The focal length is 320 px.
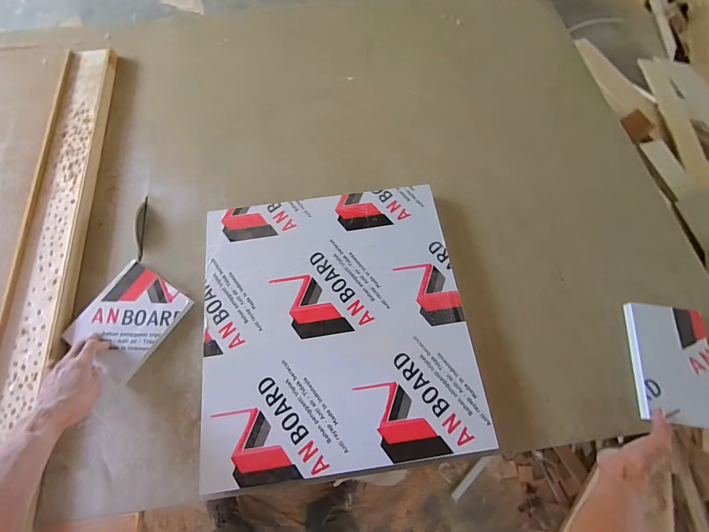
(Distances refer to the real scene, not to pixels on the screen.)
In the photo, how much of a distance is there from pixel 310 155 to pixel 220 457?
0.629 meters

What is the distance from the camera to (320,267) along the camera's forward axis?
2.030ft

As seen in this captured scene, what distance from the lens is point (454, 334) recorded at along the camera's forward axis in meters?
0.572

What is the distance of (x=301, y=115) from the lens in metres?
0.801

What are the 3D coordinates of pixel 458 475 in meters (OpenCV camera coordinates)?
(0.374, 0.753, 1.158)

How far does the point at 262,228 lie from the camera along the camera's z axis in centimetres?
64.6

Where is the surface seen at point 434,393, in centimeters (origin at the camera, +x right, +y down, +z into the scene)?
(13.1, 21.3, 53.6)

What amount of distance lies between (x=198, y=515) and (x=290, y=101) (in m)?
1.373

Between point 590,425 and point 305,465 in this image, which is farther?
point 590,425

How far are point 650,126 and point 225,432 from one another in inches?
62.02

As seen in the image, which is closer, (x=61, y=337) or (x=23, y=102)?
(x=61, y=337)

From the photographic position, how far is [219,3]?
6.540ft

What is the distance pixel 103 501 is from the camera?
0.506 meters

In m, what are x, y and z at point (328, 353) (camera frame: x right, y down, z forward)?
(-0.046, 0.154, 0.559)

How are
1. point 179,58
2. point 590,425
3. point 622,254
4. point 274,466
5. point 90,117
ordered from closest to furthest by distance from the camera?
1. point 274,466
2. point 590,425
3. point 622,254
4. point 90,117
5. point 179,58

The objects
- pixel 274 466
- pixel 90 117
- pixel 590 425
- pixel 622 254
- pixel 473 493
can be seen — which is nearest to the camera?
pixel 274 466

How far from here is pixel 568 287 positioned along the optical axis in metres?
0.634

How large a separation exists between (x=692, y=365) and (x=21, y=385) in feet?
3.817

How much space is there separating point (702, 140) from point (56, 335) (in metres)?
1.953

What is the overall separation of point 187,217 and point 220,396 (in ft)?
1.270

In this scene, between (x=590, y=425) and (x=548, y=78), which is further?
(x=548, y=78)

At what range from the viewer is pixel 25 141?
2.504 feet

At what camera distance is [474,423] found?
0.519 m
